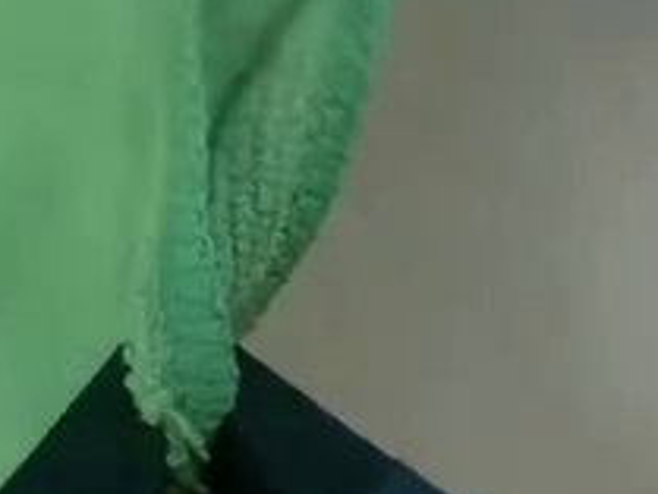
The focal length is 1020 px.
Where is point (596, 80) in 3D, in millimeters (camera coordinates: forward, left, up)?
(202, -47, 31)

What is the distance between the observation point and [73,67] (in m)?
0.198

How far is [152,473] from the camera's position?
7.4 centimetres

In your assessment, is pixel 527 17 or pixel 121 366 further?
pixel 527 17

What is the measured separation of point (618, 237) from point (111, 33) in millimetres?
100

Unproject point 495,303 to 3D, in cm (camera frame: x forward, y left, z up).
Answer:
(19.2, -2.8, -1.0)

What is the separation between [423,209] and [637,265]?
0.037m

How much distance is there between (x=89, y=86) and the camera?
0.197 metres

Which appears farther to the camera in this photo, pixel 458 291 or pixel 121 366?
pixel 458 291

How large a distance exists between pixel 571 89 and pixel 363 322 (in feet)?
0.189

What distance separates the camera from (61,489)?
0.069m

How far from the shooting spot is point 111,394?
0.291ft

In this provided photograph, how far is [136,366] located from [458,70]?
12.6 centimetres

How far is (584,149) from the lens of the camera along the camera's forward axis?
0.199 metres

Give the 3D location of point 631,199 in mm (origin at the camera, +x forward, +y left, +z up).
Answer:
(196, -51, 9)

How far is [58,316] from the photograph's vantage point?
0.617 feet

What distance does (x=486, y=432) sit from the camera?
187 mm

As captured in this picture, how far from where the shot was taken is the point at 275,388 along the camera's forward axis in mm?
93

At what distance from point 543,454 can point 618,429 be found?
0.013 m
